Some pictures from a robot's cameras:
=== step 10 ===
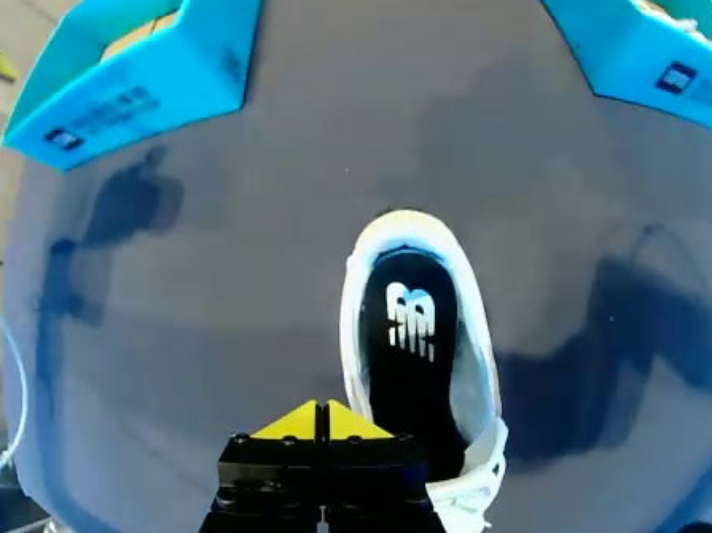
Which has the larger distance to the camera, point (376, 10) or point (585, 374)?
point (376, 10)

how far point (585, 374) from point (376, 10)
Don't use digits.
forty-six centimetres

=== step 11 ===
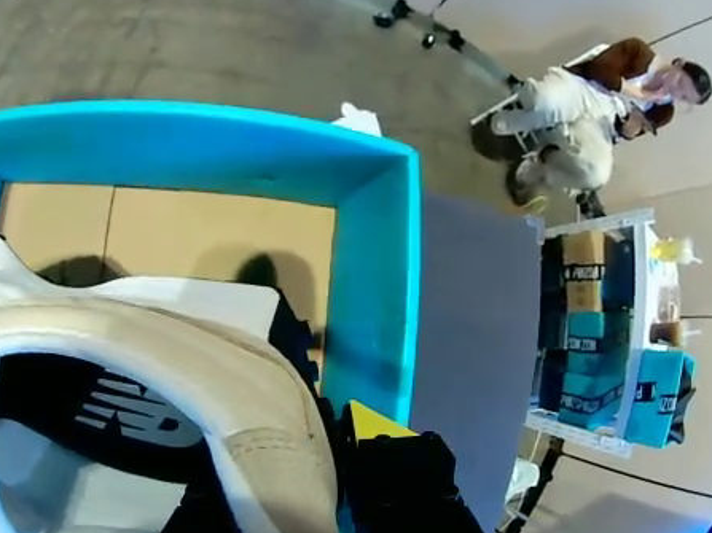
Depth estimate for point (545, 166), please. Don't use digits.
one hundred twenty-eight centimetres

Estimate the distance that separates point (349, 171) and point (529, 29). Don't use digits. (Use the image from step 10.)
thirty-one centimetres

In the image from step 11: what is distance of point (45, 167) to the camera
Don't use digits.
eighteen centimetres

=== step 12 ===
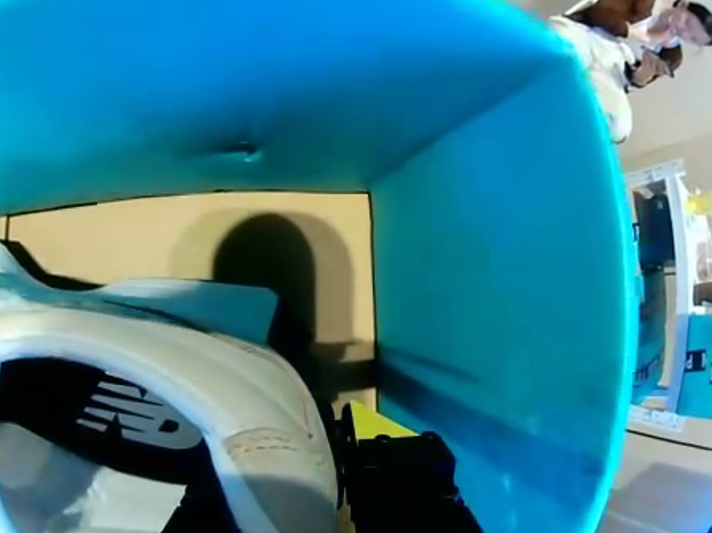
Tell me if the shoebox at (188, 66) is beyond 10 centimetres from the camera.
no

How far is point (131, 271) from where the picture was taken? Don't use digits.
fourteen centimetres

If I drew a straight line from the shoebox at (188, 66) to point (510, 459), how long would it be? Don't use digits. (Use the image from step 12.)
fourteen centimetres

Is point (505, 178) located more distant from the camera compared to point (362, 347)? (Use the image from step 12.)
no

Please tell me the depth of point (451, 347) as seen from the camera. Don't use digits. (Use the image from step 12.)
twelve centimetres

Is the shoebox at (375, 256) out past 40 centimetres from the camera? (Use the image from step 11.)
no

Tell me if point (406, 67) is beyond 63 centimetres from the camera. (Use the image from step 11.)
yes

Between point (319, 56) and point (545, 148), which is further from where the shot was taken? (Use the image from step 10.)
point (319, 56)

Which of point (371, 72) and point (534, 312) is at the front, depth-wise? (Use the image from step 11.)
point (534, 312)

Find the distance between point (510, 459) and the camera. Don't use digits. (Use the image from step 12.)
eight centimetres

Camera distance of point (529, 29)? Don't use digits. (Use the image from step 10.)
thirty centimetres

